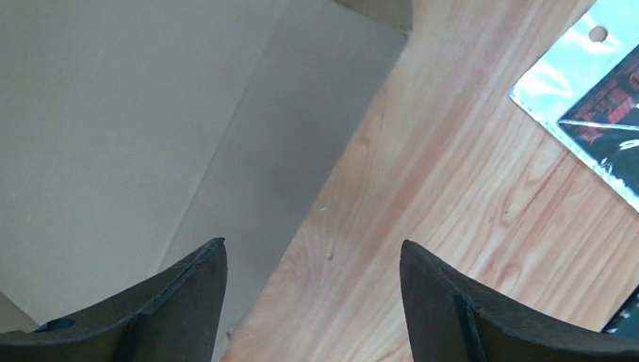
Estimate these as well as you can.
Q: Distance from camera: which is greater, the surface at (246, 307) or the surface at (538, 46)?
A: Farther: the surface at (246, 307)
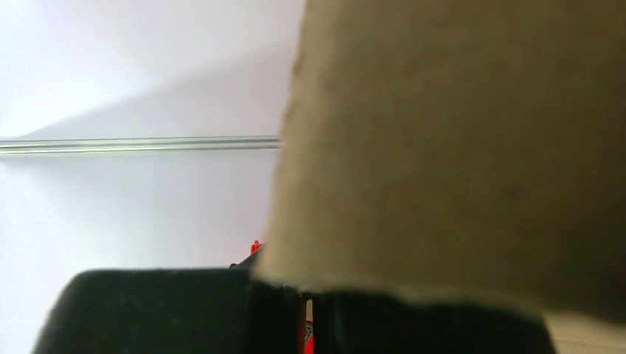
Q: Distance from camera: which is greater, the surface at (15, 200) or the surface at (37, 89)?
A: Farther: the surface at (15, 200)
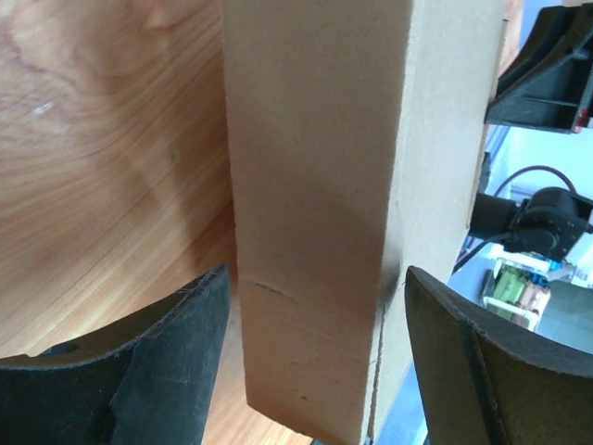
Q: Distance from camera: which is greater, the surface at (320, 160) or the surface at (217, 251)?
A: Farther: the surface at (217, 251)
